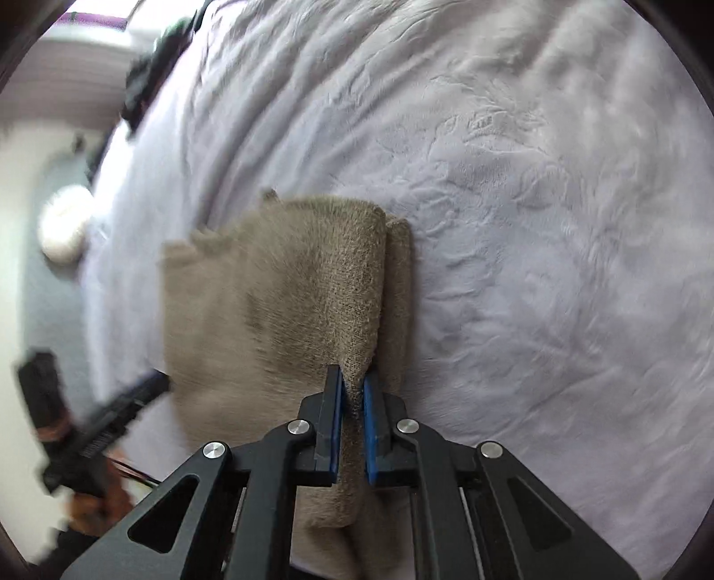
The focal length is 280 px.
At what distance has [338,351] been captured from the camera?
122 mm

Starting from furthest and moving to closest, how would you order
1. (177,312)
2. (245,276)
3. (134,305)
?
1. (134,305)
2. (177,312)
3. (245,276)

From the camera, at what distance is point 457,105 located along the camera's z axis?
0.119m

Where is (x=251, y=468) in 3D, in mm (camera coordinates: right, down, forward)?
(-28, 46, 63)

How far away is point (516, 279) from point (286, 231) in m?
0.121

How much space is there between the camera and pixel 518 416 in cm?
10.8

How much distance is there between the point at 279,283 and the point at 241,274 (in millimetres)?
40

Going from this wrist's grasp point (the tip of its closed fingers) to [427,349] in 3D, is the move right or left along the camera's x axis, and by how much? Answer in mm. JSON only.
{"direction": "right", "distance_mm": 38}

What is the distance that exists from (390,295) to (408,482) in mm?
87

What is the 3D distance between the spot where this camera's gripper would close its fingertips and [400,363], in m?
0.024

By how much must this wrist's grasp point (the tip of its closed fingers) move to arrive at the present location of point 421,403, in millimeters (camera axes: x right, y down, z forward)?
(36, 17, 7)

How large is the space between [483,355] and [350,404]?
0.221 ft

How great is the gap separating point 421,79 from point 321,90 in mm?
81

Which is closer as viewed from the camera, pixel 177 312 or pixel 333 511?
pixel 333 511

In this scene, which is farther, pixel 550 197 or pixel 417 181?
pixel 417 181

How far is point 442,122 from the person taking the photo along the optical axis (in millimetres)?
126

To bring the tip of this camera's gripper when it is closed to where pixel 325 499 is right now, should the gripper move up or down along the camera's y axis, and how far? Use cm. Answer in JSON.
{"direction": "down", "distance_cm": 5.5}

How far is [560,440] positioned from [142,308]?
0.516m

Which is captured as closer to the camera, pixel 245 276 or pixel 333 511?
pixel 333 511

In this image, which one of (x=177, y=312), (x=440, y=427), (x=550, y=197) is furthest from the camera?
(x=177, y=312)

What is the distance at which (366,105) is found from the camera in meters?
0.148

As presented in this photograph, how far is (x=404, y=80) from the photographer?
0.433 ft

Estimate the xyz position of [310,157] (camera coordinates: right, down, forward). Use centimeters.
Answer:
(-2.9, -10.3, 17.2)

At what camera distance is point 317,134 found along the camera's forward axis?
0.168 m

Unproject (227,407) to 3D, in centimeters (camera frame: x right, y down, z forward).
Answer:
(-8.2, 6.9, 15.9)

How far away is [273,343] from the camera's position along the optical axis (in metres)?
0.144

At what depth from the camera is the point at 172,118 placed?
32.5 cm
